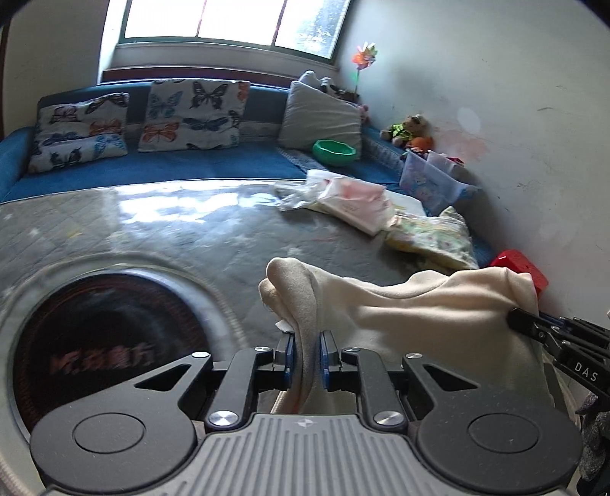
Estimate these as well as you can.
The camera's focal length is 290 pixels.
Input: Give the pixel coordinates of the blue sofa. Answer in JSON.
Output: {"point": [214, 163]}
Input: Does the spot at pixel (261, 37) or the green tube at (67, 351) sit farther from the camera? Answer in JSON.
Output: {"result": null}
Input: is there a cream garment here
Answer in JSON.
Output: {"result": true}
